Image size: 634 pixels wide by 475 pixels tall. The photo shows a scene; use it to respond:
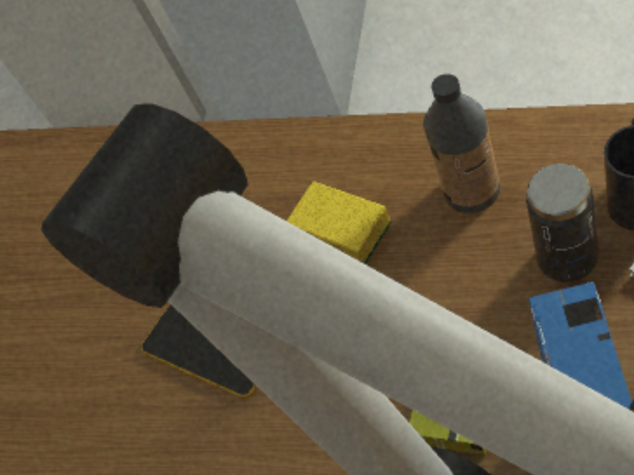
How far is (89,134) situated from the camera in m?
1.467

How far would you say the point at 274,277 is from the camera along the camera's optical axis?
0.596 metres

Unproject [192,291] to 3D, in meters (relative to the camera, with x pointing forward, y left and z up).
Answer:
(0.640, 0.074, -0.033)

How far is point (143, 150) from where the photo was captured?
0.600 metres

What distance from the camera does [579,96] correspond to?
7.774 feet

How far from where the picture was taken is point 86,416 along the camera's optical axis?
1.217 meters

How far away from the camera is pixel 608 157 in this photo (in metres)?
1.117

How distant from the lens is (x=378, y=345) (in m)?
0.592

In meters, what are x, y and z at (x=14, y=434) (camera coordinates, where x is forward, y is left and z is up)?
(1.231, 0.343, -0.226)

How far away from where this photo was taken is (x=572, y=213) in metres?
1.028

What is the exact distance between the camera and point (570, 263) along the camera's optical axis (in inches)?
43.26
